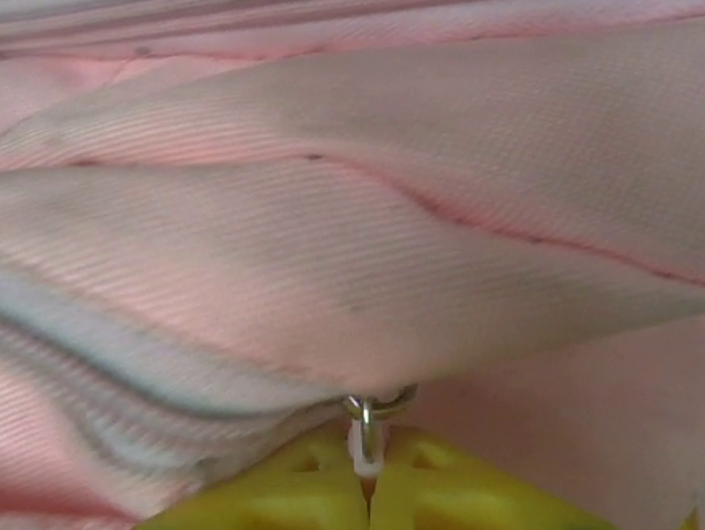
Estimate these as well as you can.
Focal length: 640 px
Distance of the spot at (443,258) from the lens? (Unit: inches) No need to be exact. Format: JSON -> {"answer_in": 3}
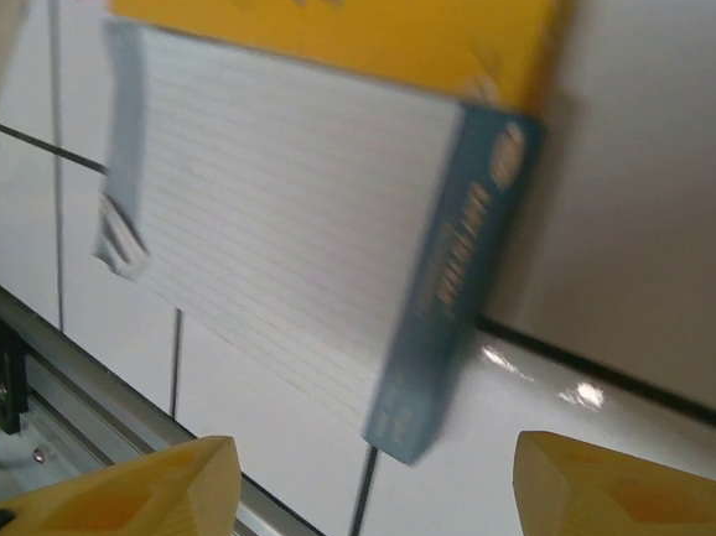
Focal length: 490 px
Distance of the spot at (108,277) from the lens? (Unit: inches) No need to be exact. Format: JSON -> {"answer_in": 9}
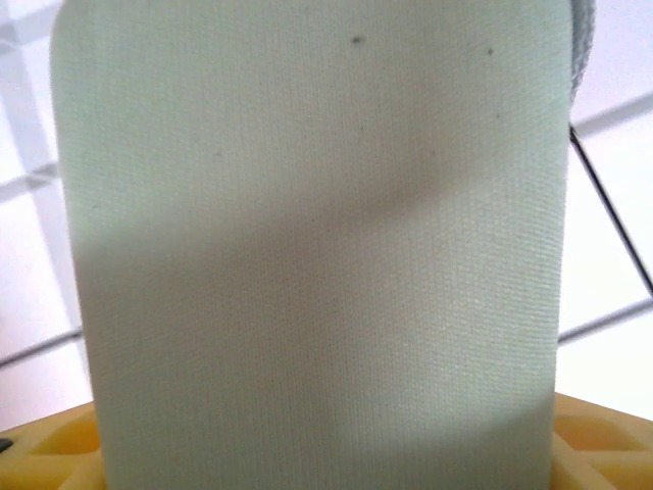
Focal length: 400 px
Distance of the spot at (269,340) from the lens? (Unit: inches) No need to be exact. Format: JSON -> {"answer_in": 2}
